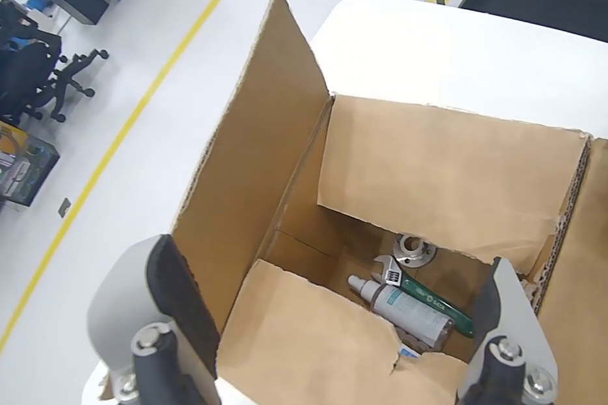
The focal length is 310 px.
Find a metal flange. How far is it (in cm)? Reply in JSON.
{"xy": [414, 249], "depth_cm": 39.8}
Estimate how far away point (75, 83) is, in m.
2.156
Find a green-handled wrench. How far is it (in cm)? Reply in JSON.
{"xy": [436, 299], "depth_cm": 37.3}
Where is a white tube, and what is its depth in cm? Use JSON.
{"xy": [403, 313], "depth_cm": 36.1}
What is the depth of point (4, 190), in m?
2.013
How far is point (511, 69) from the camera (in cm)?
42.4
